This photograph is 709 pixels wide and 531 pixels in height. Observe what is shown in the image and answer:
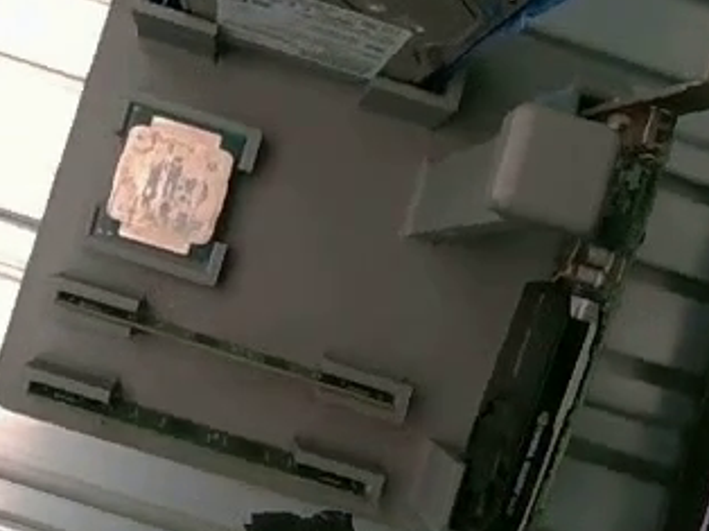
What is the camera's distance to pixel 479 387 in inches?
14.64

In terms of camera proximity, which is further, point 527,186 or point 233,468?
point 233,468

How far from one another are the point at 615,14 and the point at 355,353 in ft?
0.597

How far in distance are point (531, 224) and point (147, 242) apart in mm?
162

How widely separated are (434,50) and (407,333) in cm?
12.5

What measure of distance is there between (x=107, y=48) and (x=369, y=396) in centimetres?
17.4

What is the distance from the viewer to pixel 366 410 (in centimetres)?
34.7

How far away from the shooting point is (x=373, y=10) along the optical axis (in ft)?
0.858

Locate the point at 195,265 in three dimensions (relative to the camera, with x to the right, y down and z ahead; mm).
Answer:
(-63, 0, 346)

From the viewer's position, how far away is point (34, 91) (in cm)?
35.4

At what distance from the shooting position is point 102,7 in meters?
0.357

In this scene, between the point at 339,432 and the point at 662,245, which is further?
the point at 662,245

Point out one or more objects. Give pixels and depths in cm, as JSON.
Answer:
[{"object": "grey holder", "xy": [360, 283], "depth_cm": 36.6}, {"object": "ram", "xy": [226, 353], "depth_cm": 33.1}, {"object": "processor", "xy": [170, 181], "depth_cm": 34.1}, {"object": "dark card", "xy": [527, 407], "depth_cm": 30.9}]

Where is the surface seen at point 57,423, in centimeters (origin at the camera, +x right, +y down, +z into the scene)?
(-12.1, 6.4, 35.1)

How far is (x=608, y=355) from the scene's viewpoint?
0.394 meters

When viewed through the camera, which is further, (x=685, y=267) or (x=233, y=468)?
(x=685, y=267)

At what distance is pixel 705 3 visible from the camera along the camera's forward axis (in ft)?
1.305

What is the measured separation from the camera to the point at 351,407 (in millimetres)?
347
